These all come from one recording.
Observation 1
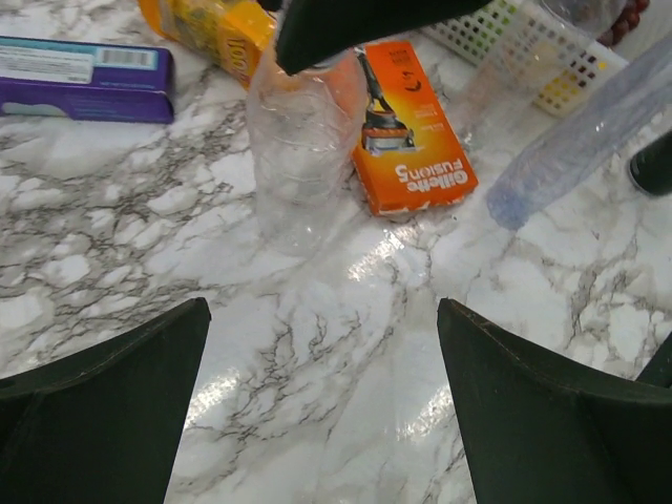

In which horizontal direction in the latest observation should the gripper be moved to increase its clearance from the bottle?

left

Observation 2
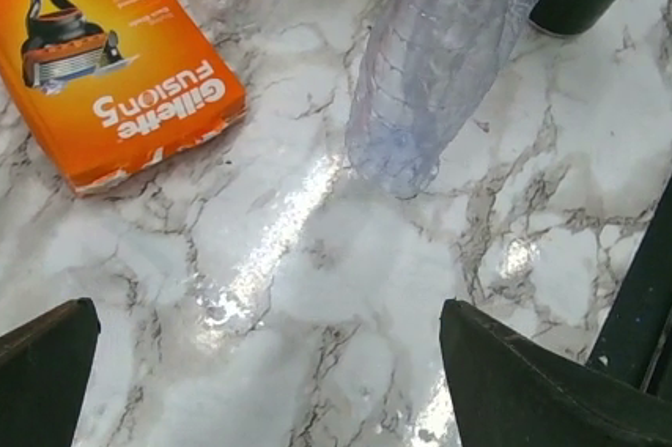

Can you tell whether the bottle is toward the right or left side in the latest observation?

right

